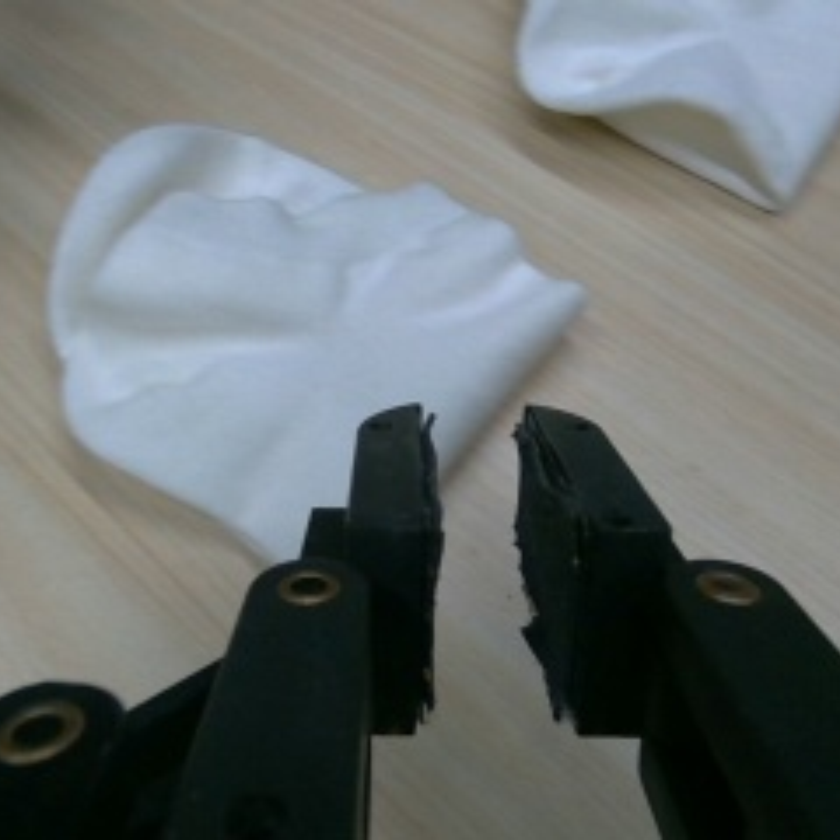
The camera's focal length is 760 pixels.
Operator: Can you estimate how wide the cloth at <278, 302> actually is? Give it in metres.
Robot: I'd estimate 0.092 m.
